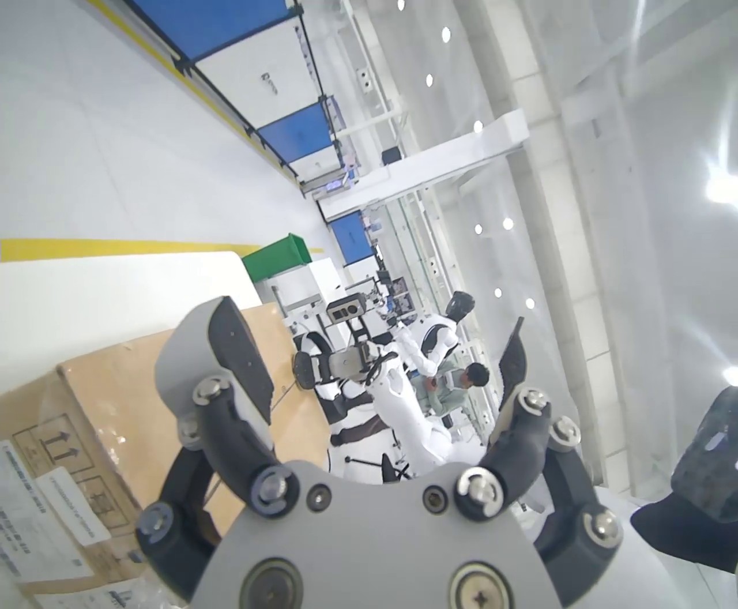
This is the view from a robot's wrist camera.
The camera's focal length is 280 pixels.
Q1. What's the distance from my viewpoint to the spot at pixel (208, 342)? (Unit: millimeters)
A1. 78 mm

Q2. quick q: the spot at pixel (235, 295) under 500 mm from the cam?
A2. no

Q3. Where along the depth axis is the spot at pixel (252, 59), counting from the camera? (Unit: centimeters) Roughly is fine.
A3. 237 cm

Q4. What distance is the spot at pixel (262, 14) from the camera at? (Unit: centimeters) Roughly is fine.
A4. 196 cm

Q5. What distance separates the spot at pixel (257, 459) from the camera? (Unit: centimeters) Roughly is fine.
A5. 6 cm

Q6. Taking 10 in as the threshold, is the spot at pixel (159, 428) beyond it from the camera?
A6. no

